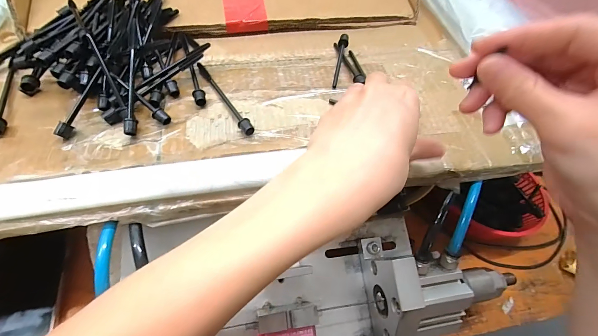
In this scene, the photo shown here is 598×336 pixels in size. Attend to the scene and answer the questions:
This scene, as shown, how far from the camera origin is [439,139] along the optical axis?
254 millimetres

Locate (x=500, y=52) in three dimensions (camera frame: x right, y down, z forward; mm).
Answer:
(105, -60, 150)

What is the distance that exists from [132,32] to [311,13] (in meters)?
0.18

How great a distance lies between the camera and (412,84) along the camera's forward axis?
293 millimetres

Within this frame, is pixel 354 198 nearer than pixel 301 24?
Yes

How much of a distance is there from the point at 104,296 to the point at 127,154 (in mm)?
125

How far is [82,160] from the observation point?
219 mm

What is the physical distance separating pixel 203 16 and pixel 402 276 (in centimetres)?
31.5

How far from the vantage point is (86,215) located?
194mm

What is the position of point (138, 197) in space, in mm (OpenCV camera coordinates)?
(-109, 20, 196)

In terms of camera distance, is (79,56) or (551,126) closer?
(551,126)

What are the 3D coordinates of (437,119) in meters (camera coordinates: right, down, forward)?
(0.127, -0.044, 0.265)

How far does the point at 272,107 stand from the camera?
0.26 m

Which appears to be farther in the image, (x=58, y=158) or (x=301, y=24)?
(x=301, y=24)

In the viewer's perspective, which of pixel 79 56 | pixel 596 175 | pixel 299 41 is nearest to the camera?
pixel 596 175

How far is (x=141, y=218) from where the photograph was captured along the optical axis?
202mm

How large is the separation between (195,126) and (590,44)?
248 millimetres

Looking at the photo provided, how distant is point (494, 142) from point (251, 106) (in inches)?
8.54

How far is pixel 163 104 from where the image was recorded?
0.25 m

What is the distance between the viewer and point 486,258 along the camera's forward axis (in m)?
0.35

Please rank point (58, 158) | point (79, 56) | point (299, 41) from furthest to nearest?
point (299, 41)
point (79, 56)
point (58, 158)

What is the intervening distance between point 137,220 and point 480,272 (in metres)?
0.29

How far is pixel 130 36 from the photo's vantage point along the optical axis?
0.26 m
